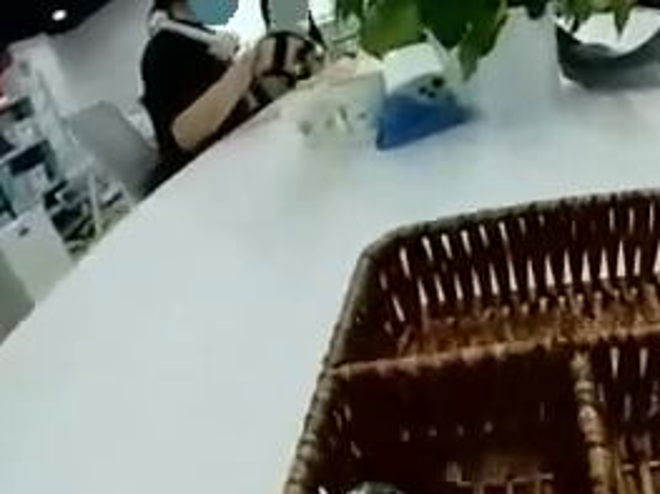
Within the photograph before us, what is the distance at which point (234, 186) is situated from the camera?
0.706 metres

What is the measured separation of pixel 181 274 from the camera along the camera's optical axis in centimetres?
48.8

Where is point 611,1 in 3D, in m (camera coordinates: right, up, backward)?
(0.300, 0.306, -0.507)

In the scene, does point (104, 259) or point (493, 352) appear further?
point (104, 259)

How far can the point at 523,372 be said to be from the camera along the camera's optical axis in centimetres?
14.9

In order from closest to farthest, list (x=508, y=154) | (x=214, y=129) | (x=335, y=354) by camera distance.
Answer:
(x=335, y=354), (x=508, y=154), (x=214, y=129)

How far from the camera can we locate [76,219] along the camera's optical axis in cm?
437.3

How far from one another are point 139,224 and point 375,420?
679 millimetres

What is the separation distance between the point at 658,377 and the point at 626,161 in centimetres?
28.6

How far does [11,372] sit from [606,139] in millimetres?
627

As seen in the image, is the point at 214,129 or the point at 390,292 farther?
the point at 214,129

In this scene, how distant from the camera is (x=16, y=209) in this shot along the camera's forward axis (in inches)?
120.14

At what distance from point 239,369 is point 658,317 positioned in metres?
0.224

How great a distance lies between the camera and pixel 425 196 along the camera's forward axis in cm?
42.7

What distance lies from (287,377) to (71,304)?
414 millimetres

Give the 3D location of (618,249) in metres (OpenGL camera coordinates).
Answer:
(0.130, 0.004, -0.217)

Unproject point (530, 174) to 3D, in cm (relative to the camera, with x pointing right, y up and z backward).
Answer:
(15.7, 6.3, -40.2)

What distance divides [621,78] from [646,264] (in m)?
0.456

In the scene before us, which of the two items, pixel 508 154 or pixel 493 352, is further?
pixel 508 154

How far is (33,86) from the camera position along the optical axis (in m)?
4.516

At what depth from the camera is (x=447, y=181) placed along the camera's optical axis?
1.456ft

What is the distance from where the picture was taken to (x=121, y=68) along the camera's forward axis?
4.944m

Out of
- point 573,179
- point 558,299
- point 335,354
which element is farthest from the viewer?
point 573,179
